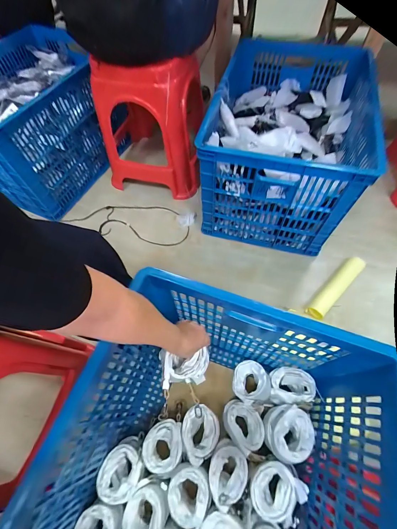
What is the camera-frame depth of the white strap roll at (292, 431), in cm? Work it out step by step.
Opposite edges: (289, 405), (289, 464)
True span across the view: about 13.7 cm
Span in the image = 464 - 405 = 59 px
Focal length: about 250 px
Distance = focal length * true span / span in the image = 250 * 13.7 / 59 = 58.1 cm
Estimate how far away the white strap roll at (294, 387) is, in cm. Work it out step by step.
Opposite edges: (271, 386), (316, 386)
True span across the view: about 11.9 cm
Span in the image = 316 - 271 = 45 px
Distance = focal length * true span / span in the image = 250 * 11.9 / 45 = 66.1 cm
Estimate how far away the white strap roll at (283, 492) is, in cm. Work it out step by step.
Opposite edges: (277, 461), (277, 524)
True span across the view: about 13.5 cm
Span in the image = 524 - 461 = 63 px
Distance = focal length * true span / span in the image = 250 * 13.5 / 63 = 53.6 cm
